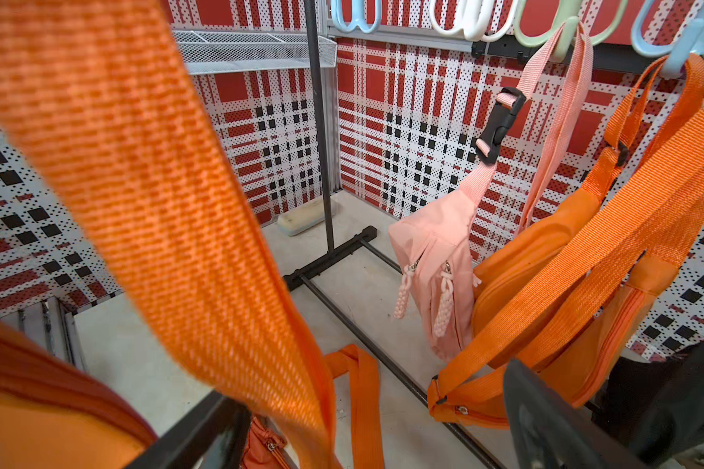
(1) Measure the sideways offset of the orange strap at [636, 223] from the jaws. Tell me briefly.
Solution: Looks like 19.5 centimetres to the right.
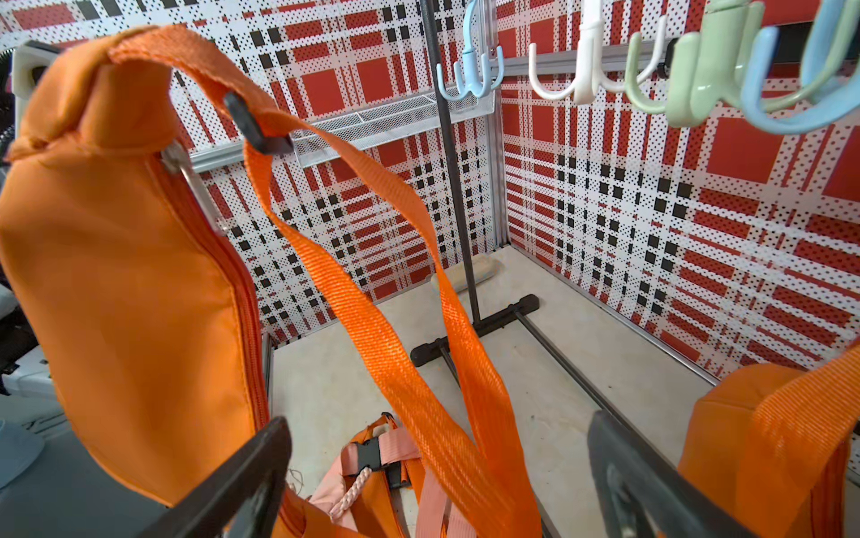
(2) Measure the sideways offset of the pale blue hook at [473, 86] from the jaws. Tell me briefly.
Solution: Looks like 4.2 centimetres to the right.
